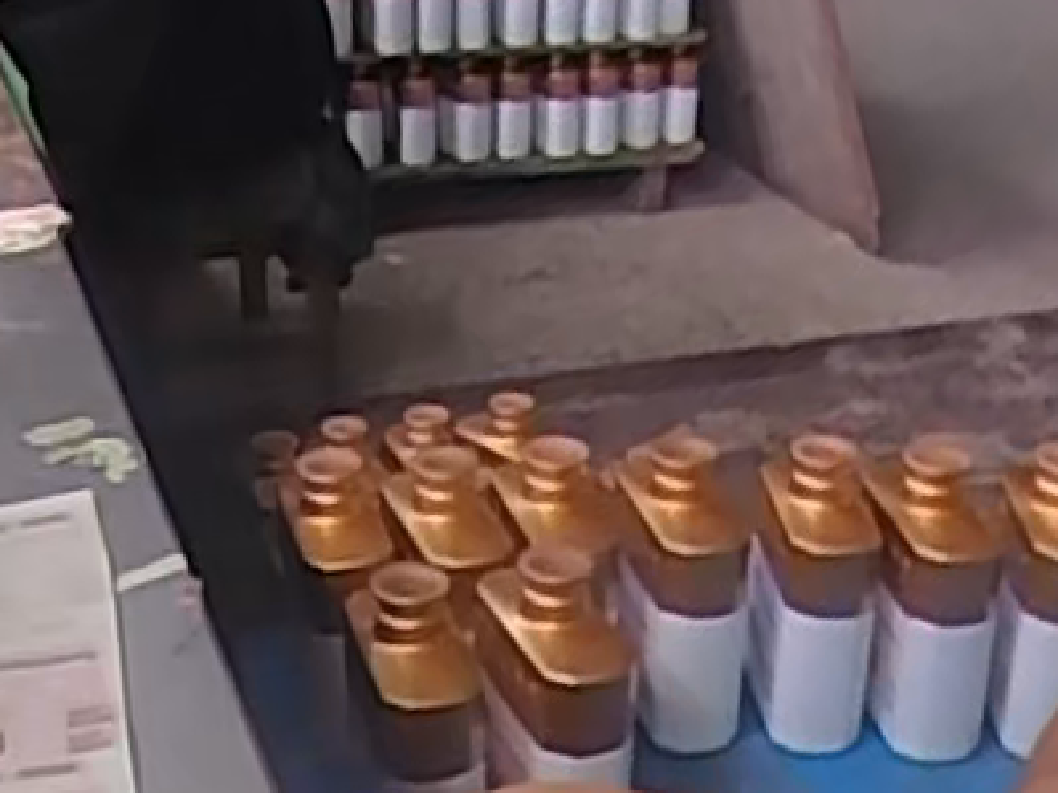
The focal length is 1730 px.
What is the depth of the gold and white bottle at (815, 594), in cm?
106.2
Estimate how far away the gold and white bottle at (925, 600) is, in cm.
104.2
